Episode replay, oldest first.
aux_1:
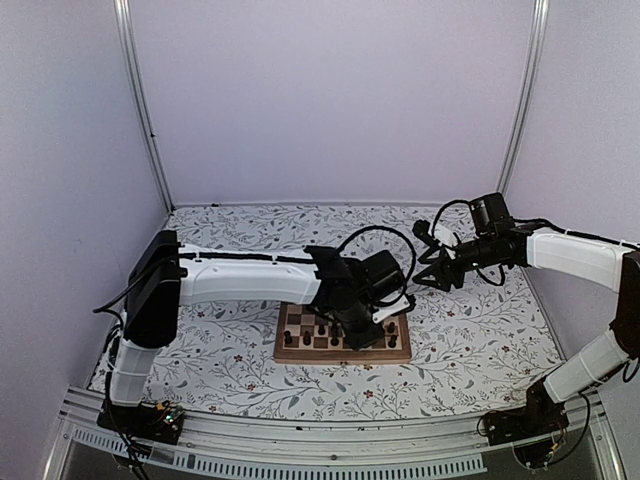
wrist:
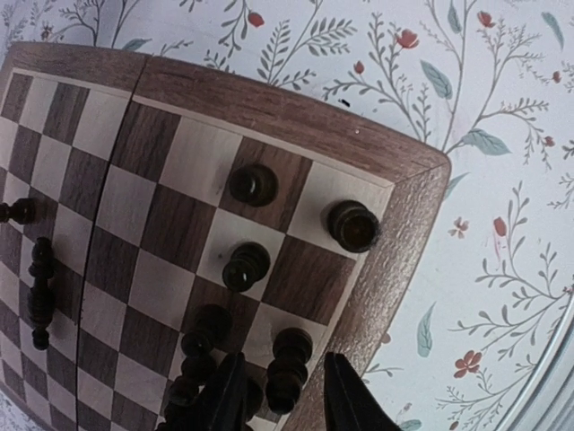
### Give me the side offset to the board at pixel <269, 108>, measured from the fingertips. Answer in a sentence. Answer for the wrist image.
The TCP must translate sideways to align with the board at pixel <269, 108>, by 7 millimetres left.

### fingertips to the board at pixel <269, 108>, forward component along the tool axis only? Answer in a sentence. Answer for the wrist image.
The approach depth from the fingertips to the board at pixel <269, 108> is about 61 millimetres.

